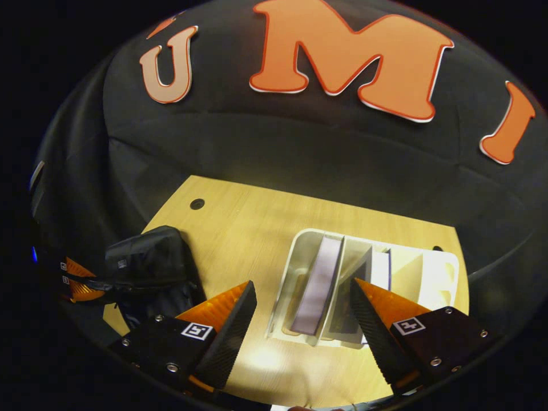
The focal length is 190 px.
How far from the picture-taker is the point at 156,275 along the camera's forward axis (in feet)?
1.214

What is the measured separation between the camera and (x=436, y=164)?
29.4 centimetres

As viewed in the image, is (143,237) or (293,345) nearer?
(293,345)

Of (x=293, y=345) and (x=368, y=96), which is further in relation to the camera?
(x=293, y=345)

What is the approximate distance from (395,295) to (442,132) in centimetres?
37.5

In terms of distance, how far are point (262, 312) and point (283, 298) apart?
0.065 metres

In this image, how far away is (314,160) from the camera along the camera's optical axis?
0.450 m

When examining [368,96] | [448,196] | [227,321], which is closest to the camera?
[227,321]

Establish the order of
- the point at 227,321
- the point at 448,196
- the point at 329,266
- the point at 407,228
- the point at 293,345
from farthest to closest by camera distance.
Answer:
the point at 407,228 > the point at 448,196 > the point at 293,345 > the point at 329,266 > the point at 227,321

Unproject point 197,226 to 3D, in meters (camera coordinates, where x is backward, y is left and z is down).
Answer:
(-0.550, 0.246, 0.073)

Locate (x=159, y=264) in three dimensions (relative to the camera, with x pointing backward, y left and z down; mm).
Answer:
(-391, 308, 170)

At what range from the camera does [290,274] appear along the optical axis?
0.413m

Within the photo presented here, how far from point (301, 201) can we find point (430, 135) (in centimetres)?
45.0

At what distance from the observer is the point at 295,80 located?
269mm

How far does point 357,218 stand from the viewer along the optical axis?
536 millimetres

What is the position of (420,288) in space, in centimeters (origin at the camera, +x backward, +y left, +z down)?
(-21.2, -25.2, 16.7)

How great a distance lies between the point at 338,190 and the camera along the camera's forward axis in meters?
0.522

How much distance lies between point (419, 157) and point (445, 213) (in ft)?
0.989

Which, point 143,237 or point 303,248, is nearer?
point 303,248

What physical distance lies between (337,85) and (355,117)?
3.38 inches

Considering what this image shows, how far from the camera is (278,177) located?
22.31 inches

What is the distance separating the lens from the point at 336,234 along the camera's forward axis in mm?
297

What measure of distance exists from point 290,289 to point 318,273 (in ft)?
0.718
